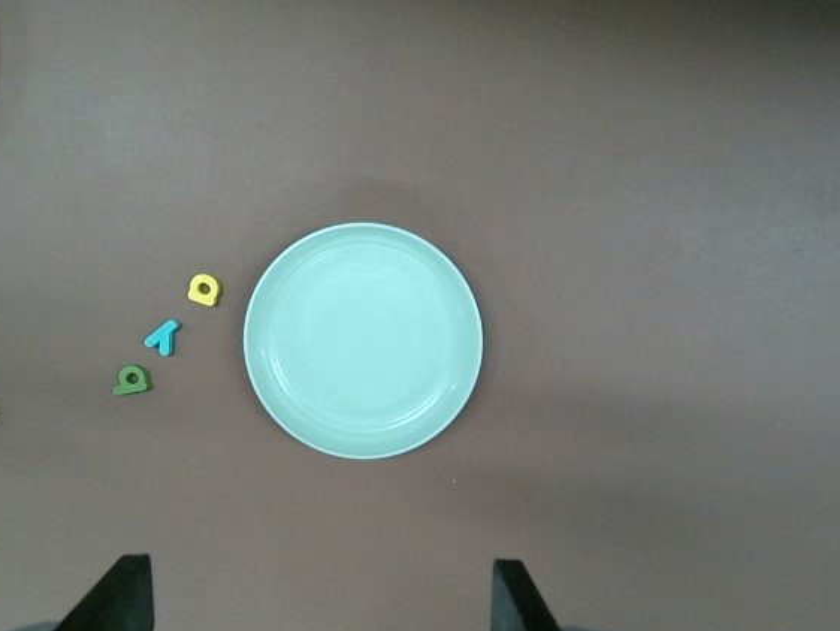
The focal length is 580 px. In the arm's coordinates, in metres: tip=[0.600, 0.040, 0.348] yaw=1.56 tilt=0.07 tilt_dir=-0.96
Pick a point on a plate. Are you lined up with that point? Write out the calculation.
Plate: pixel (363, 340)
Spot straight below the gripper: (372, 367)
Error right in the picture ~ -0.007 m
Error up in the picture ~ 0.024 m
Picture right, in the arm's axes = (cos(yaw), sin(yaw)) = (cos(1.56), sin(1.56)) = (0.011, 1.000)
Picture up, in the arm's axes = (-sin(yaw), cos(yaw)) = (-1.000, 0.011)
Move = error right * picture right + error up * picture up = -0.007 * (0.011, 1.000) + 0.024 * (-1.000, 0.011) = (-0.024, -0.007) m
Goal = tip + move = (0.600, 0.040) + (-0.024, -0.007) = (0.576, 0.033) m
Distance to move = sqrt((-0.024)**2 + (-0.007)**2) = 0.025 m
Lined up (within 0.02 m)? 0.025 >= 0.02, so no
